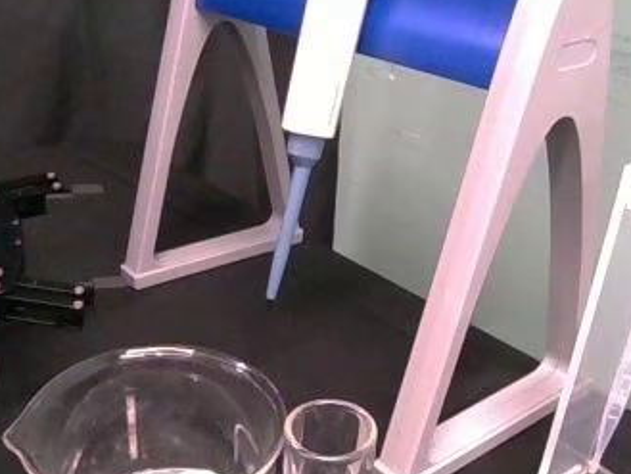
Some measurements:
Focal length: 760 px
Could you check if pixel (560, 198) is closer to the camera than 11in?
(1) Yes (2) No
(2)
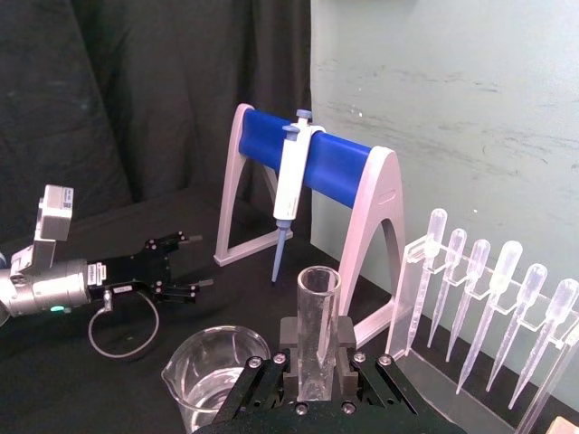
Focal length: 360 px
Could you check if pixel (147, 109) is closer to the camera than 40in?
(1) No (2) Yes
(2)
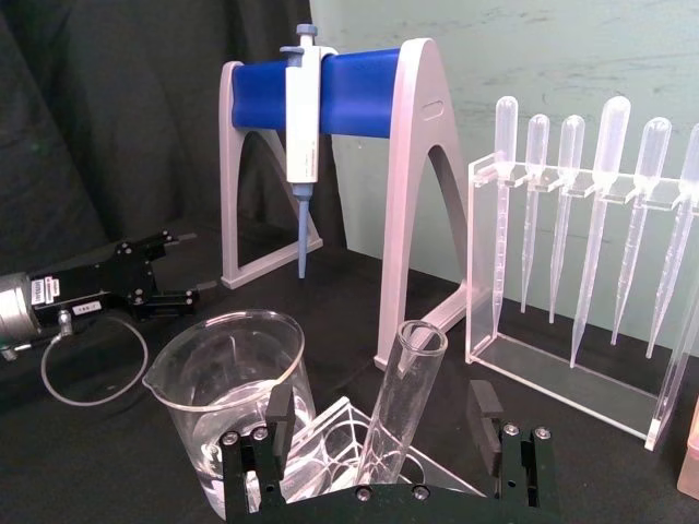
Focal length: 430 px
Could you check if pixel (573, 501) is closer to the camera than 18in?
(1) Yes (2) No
(1)
